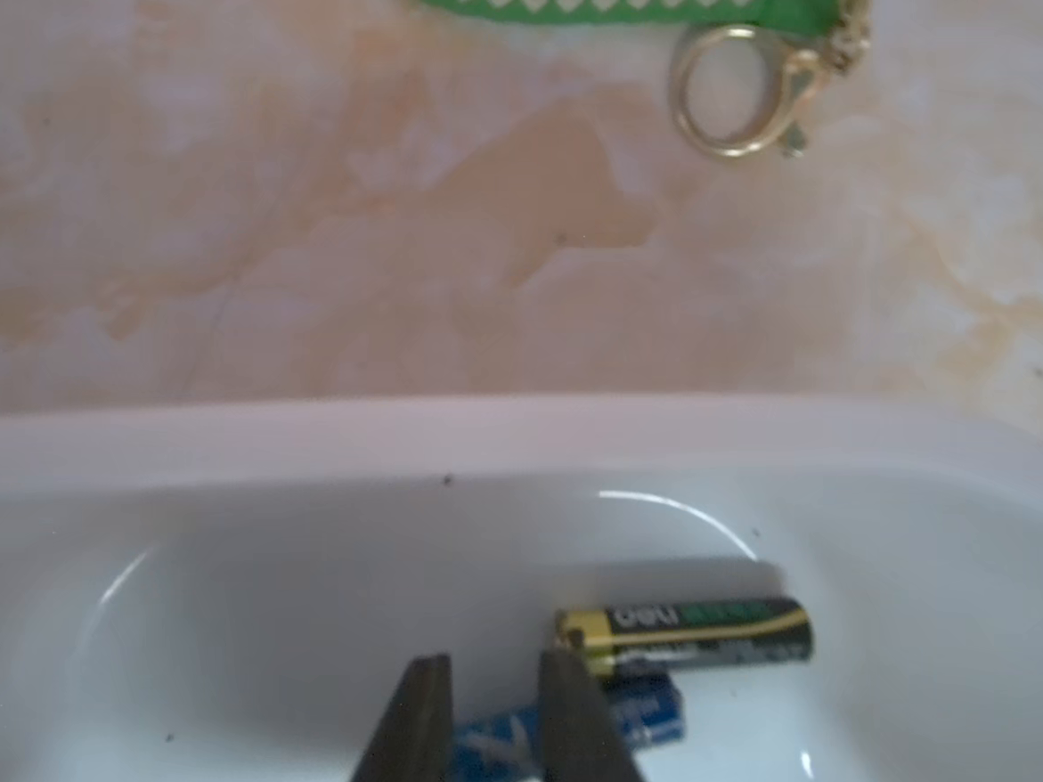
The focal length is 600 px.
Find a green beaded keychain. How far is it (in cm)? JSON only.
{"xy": [793, 0], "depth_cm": 11.3}
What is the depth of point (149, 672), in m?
0.105
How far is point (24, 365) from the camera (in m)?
0.108
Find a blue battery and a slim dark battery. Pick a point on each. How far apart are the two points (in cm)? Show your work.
Blue battery: at (495, 745), depth ≈ 10.0 cm
Slim dark battery: at (650, 638), depth ≈ 10.3 cm
Gap in the image plane ≈ 3.1 cm
Depth gap = 10.3 - 10.0 = 0.3 cm
Distance = sqrt(gap in the image plane^2 + depth gap^2) = sqrt(3.1^2 + 0.3^2) = 3.1 cm
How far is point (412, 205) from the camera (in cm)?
11.3
